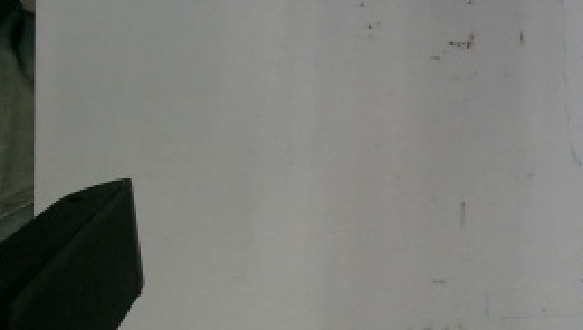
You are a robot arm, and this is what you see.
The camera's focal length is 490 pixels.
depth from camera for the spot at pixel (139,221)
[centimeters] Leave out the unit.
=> 27.4
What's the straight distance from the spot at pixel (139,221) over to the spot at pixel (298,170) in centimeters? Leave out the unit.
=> 9.2
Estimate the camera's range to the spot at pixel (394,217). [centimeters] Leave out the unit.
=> 27.0
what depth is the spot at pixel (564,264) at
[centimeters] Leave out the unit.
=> 26.6
